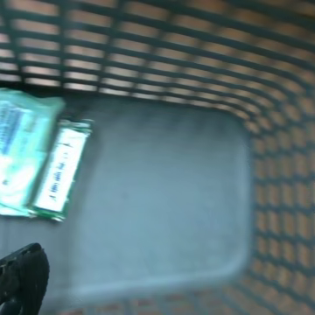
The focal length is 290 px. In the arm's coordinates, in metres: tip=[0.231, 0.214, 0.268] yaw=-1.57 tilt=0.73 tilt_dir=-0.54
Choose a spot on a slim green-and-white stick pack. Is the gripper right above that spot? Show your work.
Slim green-and-white stick pack: at (61, 169)
Spot straight below the gripper: (100, 219)
Gap right in the image ≈ -0.044 m
Gap up in the image ≈ 0.051 m
Image right, in the arm's axes = (cos(yaw), sin(yaw)) = (cos(-1.57), sin(-1.57)) = (0.001, -1.000)
Image up, in the arm's axes = (-sin(yaw), cos(yaw)) = (1.000, 0.001)
Move = gap right × image right + gap up × image up = -0.044 × (0.001, -1.000) + 0.051 × (1.000, 0.001) = (0.051, 0.044) m
New position = tip + move = (0.231, 0.214) + (0.051, 0.044) = (0.282, 0.258) m
Length of the move = √(0.051² + 0.044²) = 0.067 m
Lined up (within 0.02 m)? 0.067 ≥ 0.02, so no
